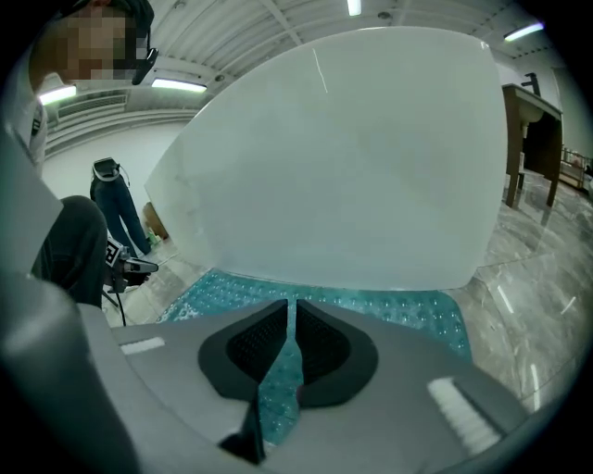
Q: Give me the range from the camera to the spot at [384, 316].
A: About 29.8 cm
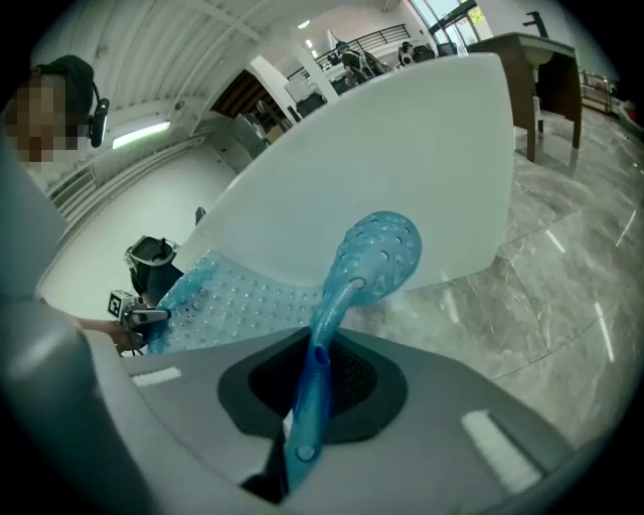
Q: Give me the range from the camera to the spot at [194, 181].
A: About 387.3 cm
